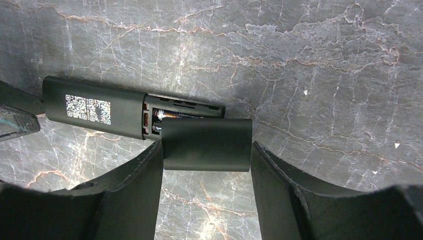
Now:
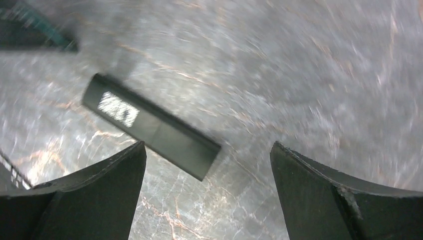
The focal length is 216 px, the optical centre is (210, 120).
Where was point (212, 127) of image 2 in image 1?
[217, 87]
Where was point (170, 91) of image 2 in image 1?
[149, 57]
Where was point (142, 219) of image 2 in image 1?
[172, 211]
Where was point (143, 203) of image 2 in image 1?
[167, 195]
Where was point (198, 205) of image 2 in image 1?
[228, 182]
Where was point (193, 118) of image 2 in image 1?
[189, 83]
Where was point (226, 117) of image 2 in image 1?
[230, 68]
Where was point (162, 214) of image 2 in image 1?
[191, 201]
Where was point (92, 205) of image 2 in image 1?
on the gripper
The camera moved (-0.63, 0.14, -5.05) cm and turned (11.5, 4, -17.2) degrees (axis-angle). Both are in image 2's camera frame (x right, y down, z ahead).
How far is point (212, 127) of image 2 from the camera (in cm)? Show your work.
In image 1: (217, 87)
Lens distortion: small
Corrected for the turn = (217, 87) rotated by (-11.5, -4, 17.2) degrees = (205, 131)
Disparity in x = 205 - 212 = -7 px, too small to triangulate
Estimated depth: about 21.3 cm
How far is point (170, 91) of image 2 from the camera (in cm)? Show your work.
In image 1: (149, 57)
Lens distortion: small
Corrected for the turn = (149, 57) rotated by (-11.5, -4, 17.2) degrees = (150, 84)
Disparity in x = 150 - 170 = -20 px
Pixels from centre = 150 - 210 = -60 px
Depth = (focal length * move right - pixels from centre * move ahead) / disparity = (216 * (-0.63) - (-60) * (-5.05)) / (-20) = (-136.08 - 303) / (-20) = -439.08 / (-20) = 22.0 cm
